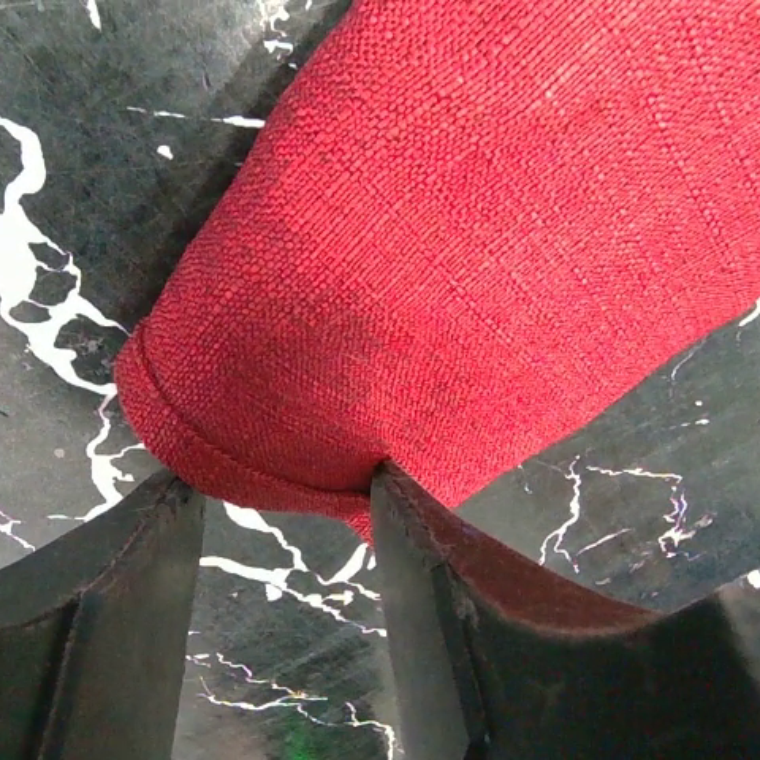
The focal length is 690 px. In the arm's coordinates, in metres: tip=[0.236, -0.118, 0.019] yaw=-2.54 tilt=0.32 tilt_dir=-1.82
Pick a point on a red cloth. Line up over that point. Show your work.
Red cloth: at (547, 173)
Spot straight below the gripper: (283, 468)
Gap right in the image ≈ 0.038 m
Gap up in the image ≈ 0.069 m
Image right, in the arm's axes = (cos(yaw), sin(yaw)) = (cos(-2.54), sin(-2.54)) = (-0.824, -0.566)
Image up, in the arm's axes = (-sin(yaw), cos(yaw)) = (0.566, -0.824)
Move = gap right × image right + gap up × image up = 0.038 × (-0.824, -0.566) + 0.069 × (0.566, -0.824) = (0.008, -0.078) m
Goal = tip + move = (0.236, -0.118) + (0.008, -0.078) = (0.244, -0.196) m
Length of the move = √(0.008² + (-0.078)²) = 0.078 m
Lined up before the move (within 0.02 m)? 0.078 ≥ 0.02, so no
